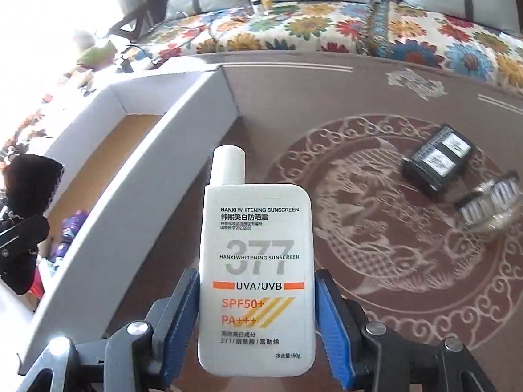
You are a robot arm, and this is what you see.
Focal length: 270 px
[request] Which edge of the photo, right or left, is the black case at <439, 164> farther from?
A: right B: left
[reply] B
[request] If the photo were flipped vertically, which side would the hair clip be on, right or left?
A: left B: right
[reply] B
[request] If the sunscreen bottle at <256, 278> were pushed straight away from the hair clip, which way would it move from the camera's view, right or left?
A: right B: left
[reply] B
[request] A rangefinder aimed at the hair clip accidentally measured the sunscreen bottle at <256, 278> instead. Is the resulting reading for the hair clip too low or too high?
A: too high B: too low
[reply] B
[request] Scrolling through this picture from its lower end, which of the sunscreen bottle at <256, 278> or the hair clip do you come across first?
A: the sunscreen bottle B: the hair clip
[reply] A
